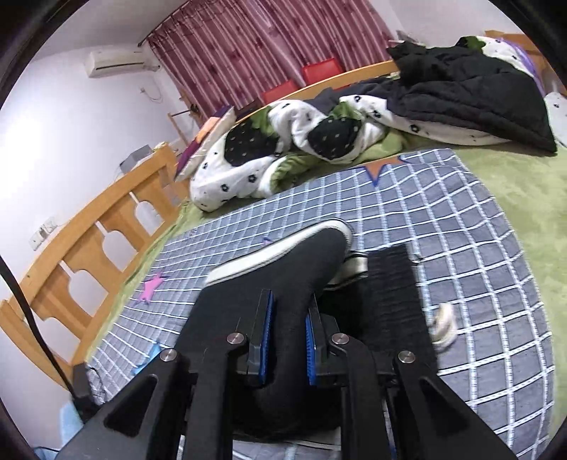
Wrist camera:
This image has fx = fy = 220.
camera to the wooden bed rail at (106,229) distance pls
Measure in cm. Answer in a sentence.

From the look of it, the wooden bed rail at (106,229) is 69.8 cm from the camera.

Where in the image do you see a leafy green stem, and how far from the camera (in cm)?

I can't see the leafy green stem here.

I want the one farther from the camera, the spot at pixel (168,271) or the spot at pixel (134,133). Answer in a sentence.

Looking at the spot at pixel (168,271) and the spot at pixel (134,133), the one further back is the spot at pixel (134,133).

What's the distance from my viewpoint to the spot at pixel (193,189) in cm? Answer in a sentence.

In camera coordinates, the spot at pixel (193,189) has a depth of 71.3 cm.

